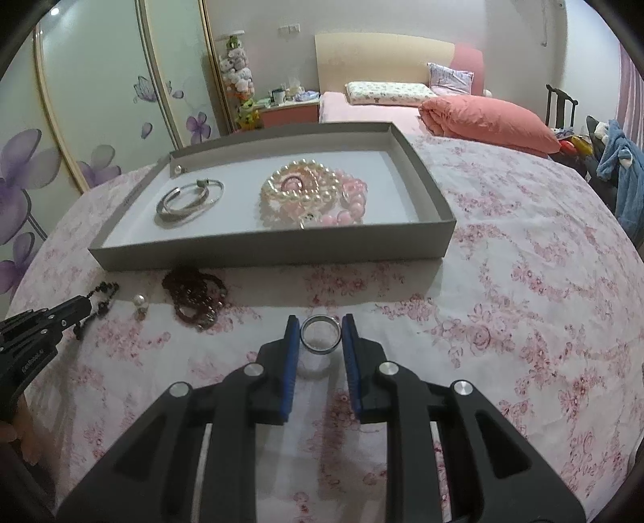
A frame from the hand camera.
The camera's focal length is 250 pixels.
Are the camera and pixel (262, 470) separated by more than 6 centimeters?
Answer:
Yes.
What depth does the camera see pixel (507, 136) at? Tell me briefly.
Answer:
The depth at pixel (507, 136) is 77.9 centimeters.
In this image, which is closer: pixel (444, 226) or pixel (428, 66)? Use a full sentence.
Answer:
From the camera's viewpoint, the closer of pixel (444, 226) and pixel (428, 66) is pixel (444, 226).
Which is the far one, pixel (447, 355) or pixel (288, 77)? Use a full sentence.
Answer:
Of pixel (447, 355) and pixel (288, 77), the camera is farther from pixel (288, 77).
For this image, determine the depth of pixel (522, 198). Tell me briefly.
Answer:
Along the camera's viewing axis, pixel (522, 198) is 21.0 centimeters out.
